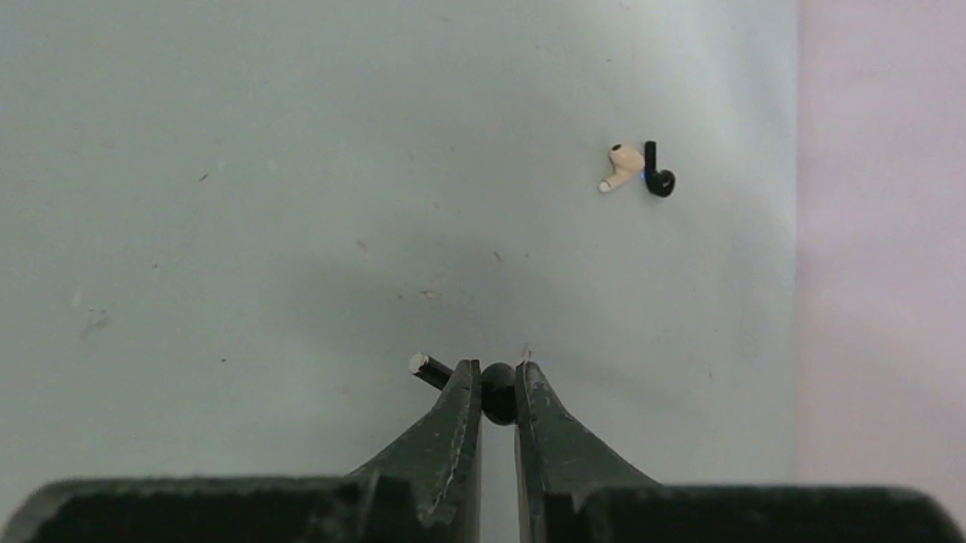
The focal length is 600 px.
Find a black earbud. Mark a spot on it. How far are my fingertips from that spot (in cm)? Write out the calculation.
Where the fingertips would meet: pixel (499, 371), depth ~ 14.9 cm
Black earbud: pixel (658, 178), depth ~ 32.4 cm
Forward = object depth - fingertip depth = 32.4 - 14.9 = 17.5 cm
Right of the fingertips ~ 8.5 cm
Down from the fingertips ~ -8.4 cm
Straight-line distance = sqrt(forward**2 + right**2 + down**2) = sqrt(17.5**2 + 8.5**2 + (-8.4)**2) = 21.2 cm
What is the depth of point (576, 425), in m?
0.099
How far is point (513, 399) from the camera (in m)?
0.112
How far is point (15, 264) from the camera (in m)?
0.106
